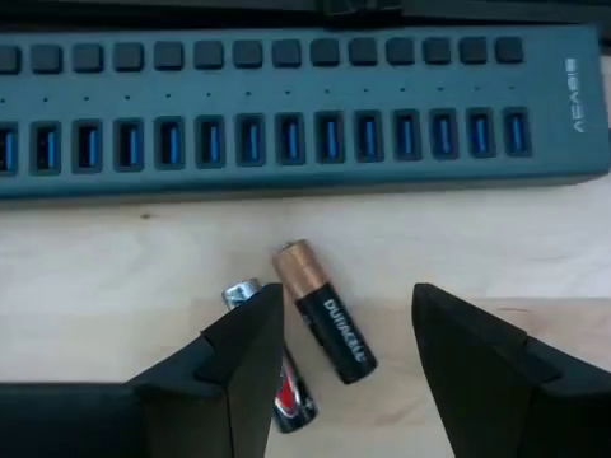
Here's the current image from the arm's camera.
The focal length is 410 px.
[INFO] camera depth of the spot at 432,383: 88 mm
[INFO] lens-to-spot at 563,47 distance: 134 mm
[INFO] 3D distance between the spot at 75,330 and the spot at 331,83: 115 mm
